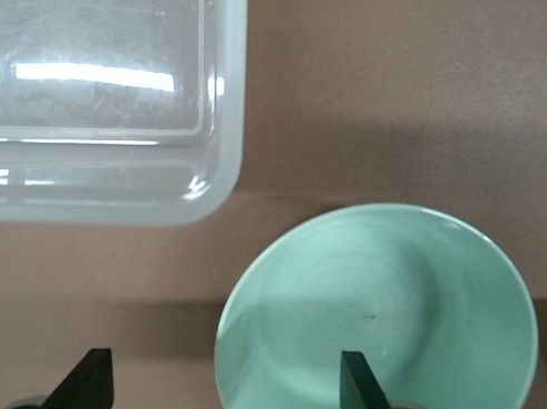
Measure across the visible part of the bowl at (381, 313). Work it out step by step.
Real size ≈ 12.0 cm
Edge pixels: (215, 375), (527, 288)
Apparent size = √((527 - 215)² + (375 - 288)²) = 324 px
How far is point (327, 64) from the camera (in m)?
0.18
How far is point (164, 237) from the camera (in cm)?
19.1
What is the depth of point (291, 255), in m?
0.19
